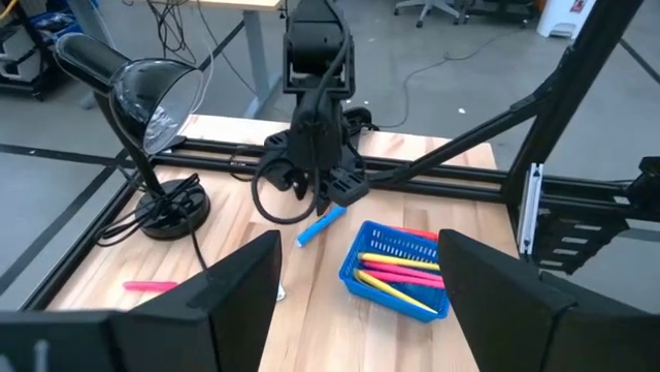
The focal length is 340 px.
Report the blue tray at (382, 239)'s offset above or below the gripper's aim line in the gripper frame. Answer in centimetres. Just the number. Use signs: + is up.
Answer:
-20.5
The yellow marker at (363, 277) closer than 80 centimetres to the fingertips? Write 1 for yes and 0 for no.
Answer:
1
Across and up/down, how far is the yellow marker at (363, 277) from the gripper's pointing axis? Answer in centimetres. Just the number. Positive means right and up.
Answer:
(3.5, -24.4)
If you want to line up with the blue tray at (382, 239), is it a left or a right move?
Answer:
right
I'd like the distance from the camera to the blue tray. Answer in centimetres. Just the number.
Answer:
54.0
